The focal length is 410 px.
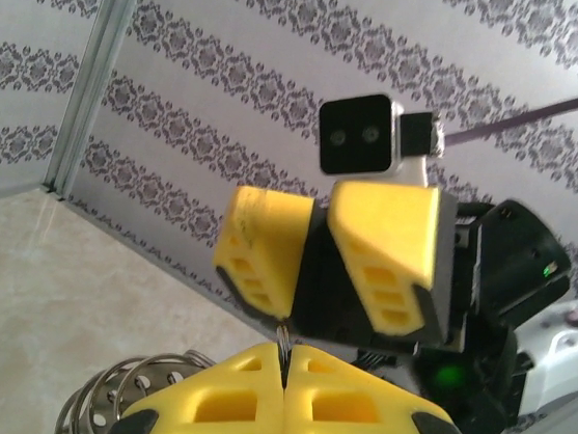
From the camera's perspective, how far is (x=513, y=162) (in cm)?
61.6

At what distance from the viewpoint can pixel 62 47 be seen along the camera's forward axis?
648 millimetres

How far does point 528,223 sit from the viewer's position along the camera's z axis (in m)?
0.236

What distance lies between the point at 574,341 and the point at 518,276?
104 millimetres

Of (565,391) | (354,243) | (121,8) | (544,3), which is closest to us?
(354,243)

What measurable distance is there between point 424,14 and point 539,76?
0.184 metres

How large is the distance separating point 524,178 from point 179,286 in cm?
57.2

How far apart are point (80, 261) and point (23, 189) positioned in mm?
217

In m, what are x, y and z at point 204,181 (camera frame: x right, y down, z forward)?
(-0.152, -0.065, 0.739)

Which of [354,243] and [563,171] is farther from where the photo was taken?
[563,171]

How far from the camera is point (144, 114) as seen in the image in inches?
28.89

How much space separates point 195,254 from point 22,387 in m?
0.398

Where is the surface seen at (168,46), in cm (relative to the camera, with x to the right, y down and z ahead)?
(-20.6, -29.2, 69.1)

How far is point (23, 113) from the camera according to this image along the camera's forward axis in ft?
2.125

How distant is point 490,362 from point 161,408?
9.91 inches

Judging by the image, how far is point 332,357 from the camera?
0.084 meters

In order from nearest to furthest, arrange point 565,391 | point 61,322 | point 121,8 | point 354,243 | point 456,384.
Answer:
point 354,243
point 456,384
point 565,391
point 61,322
point 121,8

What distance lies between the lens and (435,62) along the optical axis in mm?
604

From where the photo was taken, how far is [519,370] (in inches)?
10.63

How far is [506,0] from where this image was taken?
22.20 inches

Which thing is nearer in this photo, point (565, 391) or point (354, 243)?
point (354, 243)

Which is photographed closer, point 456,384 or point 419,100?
point 456,384

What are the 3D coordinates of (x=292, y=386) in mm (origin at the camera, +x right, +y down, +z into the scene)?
(1, 30, 72)
